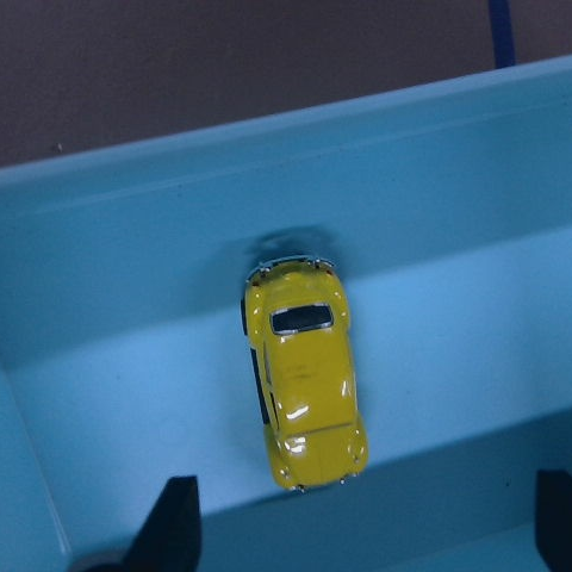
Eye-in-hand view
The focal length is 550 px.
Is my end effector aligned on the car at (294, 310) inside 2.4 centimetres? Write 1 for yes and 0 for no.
0
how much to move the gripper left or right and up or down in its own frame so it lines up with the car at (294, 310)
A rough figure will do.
0.02 metres left / 0.04 metres up
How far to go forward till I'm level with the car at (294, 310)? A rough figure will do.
0.06 metres
